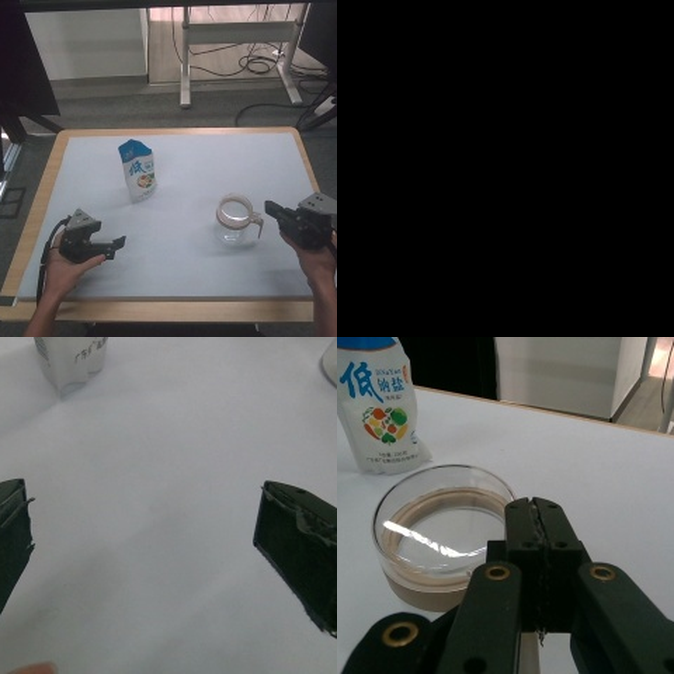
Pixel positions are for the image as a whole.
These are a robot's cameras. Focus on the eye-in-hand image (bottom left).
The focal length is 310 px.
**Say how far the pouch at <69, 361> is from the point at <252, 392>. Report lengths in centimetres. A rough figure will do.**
Somewhere around 14 centimetres.

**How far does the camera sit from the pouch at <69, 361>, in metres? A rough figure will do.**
The camera is 0.18 metres from the pouch at <69, 361>.

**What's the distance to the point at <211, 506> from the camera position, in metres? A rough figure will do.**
Around 0.18 metres.

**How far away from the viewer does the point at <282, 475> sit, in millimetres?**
It's roughly 204 millimetres from the lens.

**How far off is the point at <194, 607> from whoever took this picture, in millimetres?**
The depth is 142 millimetres.

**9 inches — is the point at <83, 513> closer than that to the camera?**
yes

